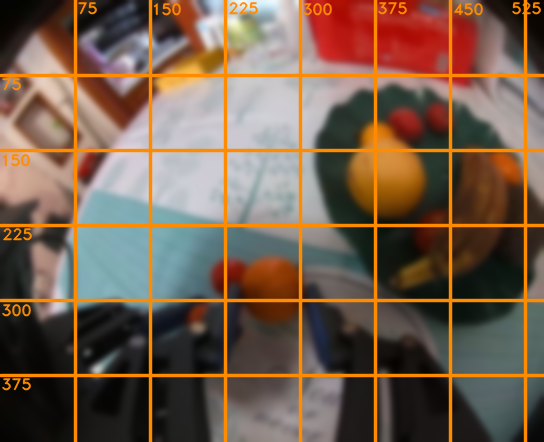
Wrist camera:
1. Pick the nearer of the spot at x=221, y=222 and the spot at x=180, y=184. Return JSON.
{"value": "spot at x=221, y=222"}
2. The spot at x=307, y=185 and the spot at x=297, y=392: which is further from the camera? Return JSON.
{"value": "spot at x=307, y=185"}
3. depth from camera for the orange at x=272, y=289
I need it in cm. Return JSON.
{"value_cm": 10.9}
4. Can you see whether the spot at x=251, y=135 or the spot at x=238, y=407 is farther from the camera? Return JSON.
{"value": "spot at x=251, y=135"}
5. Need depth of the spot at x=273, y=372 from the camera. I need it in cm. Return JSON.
{"value_cm": 12.1}
